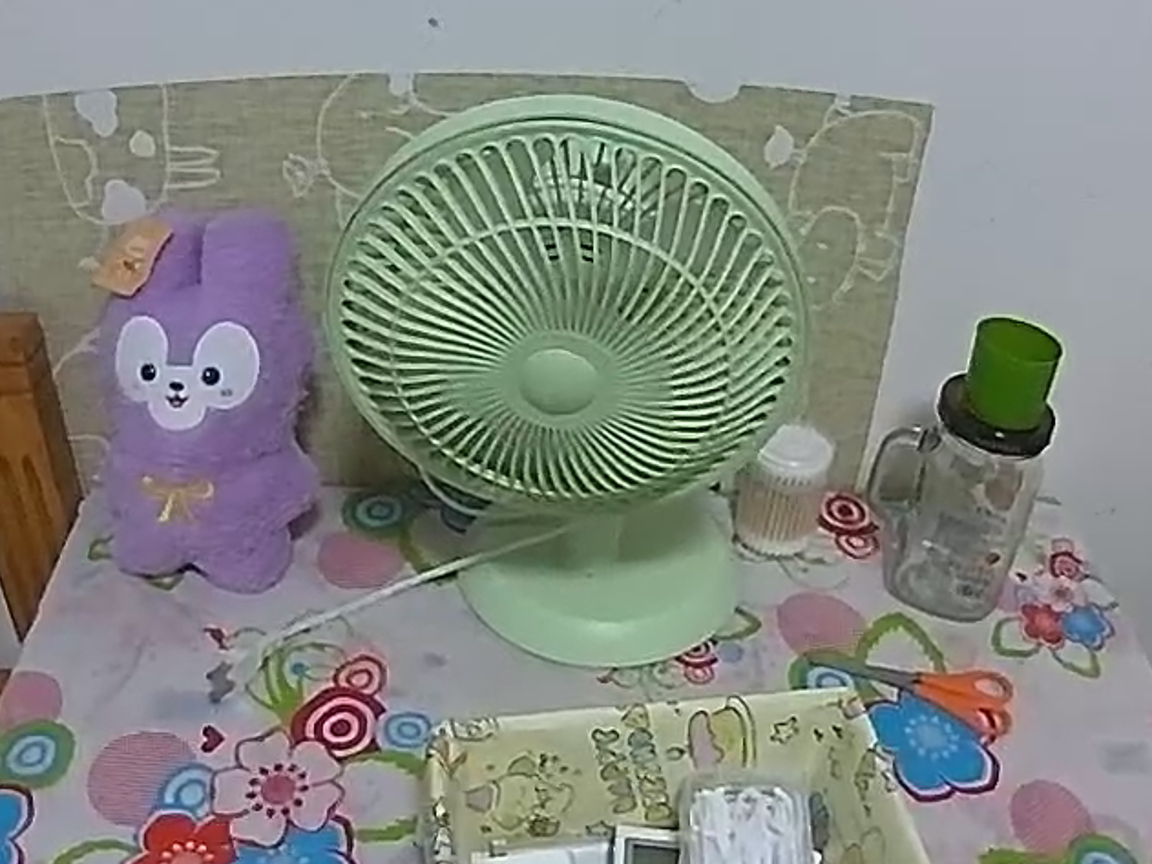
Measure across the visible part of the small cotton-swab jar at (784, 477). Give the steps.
Physical span ~ 8.9 cm
Edge pixels: (763, 555), (799, 424)
Apparent span = sqrt((799 - 763)**2 + (555 - 424)**2) = 136 px
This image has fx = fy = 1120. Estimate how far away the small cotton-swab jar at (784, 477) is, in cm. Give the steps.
Distance = focal length * physical span / apparent span = 1120 * 8.9 / 136 = 73.3 cm
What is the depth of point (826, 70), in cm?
59.3
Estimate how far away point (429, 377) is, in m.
0.497
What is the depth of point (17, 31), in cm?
57.6
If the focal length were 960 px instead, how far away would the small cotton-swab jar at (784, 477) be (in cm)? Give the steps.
Distance = focal length * physical span / apparent span = 960 * 8.9 / 136 = 62.8 cm
